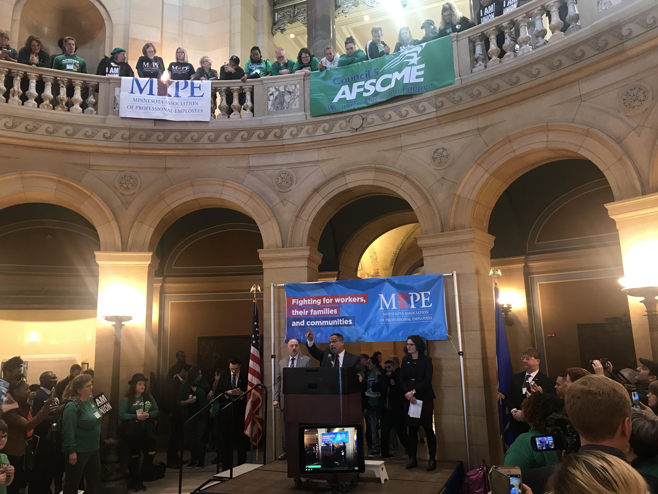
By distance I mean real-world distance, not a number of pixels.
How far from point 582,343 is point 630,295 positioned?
14.8 ft

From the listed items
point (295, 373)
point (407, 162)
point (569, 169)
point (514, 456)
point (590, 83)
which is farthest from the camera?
point (569, 169)

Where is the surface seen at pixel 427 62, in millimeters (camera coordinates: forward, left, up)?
(8594, -1618, 3029)

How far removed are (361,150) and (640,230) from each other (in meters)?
4.48

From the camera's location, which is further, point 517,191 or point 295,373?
point 517,191

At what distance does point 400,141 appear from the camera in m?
8.83

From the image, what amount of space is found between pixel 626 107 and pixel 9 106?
9345 mm

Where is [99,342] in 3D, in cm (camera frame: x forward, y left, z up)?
(889, 389, -162)

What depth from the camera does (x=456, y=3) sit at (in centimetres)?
1611

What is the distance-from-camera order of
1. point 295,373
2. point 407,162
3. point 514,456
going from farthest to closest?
point 407,162 > point 295,373 > point 514,456

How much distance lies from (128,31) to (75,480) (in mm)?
10789

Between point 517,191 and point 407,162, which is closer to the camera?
point 407,162

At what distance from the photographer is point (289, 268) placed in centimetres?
912

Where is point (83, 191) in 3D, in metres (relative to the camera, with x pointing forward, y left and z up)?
(9.24, 4.33, 0.97)

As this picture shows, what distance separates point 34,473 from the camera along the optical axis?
258 inches

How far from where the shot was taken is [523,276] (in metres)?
11.0

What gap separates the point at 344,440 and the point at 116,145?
690cm

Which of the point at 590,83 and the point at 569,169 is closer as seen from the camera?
the point at 590,83

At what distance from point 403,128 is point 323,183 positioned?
1.67 meters

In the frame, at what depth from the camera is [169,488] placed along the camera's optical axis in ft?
25.5

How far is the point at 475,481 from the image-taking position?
6441 mm

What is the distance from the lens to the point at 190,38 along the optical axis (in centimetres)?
1348

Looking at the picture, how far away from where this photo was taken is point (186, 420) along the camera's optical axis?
8.26 metres
